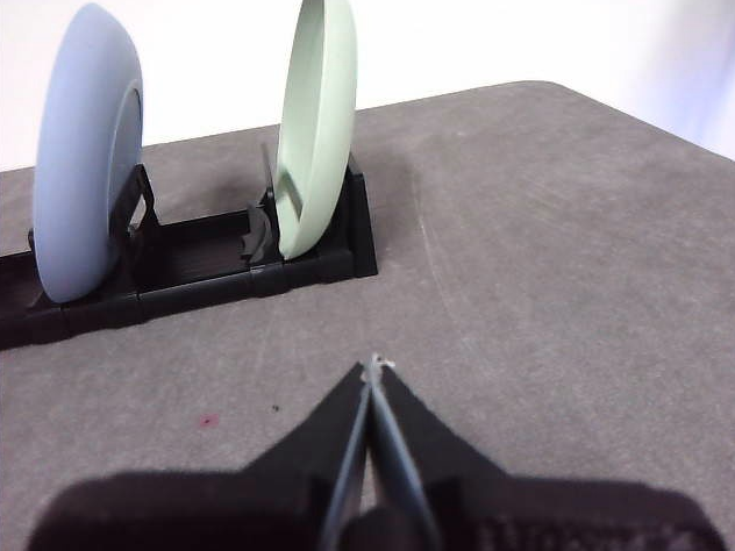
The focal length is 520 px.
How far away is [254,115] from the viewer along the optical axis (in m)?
0.719

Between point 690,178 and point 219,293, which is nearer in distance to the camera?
point 219,293

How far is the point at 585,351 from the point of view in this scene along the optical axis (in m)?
0.297

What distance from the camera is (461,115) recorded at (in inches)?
26.39

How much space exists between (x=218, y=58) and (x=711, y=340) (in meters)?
0.624

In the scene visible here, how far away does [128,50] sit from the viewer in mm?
339

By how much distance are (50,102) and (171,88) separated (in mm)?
445

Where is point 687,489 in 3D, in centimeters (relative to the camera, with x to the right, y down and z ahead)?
(13.7, 9.2, 22.2)

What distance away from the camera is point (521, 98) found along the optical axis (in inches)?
27.87

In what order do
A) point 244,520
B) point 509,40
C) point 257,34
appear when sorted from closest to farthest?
1. point 244,520
2. point 257,34
3. point 509,40

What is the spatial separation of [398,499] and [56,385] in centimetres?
30.5

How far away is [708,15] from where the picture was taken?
29.88 inches

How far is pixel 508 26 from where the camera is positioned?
0.720m

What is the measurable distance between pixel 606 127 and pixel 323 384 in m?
0.460

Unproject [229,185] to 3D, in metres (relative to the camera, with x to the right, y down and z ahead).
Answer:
(-0.147, -0.096, 0.562)

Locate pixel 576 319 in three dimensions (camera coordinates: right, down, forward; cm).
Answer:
(12.8, 2.7, 32.1)

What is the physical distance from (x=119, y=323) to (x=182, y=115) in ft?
1.376

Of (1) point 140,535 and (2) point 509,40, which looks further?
(2) point 509,40

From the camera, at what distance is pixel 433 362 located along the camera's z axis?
0.999 feet

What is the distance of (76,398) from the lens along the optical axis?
0.314 metres

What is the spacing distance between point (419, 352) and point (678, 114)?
2.515ft

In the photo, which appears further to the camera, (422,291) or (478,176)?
(478,176)

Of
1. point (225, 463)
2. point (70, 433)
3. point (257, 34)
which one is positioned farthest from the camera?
point (257, 34)
